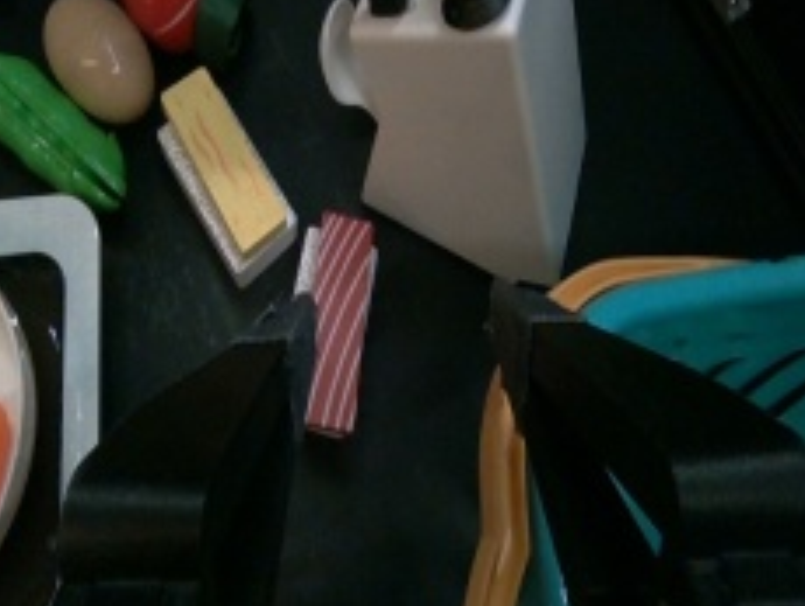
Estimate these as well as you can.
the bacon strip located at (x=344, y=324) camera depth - 25.5 centimeters
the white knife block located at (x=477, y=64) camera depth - 19.5 centimeters
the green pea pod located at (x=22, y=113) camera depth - 27.6 centimeters
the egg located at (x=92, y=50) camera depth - 27.7 centimeters
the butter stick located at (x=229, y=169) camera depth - 26.8 centimeters
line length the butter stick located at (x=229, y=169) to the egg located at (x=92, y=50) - 8.6 centimeters
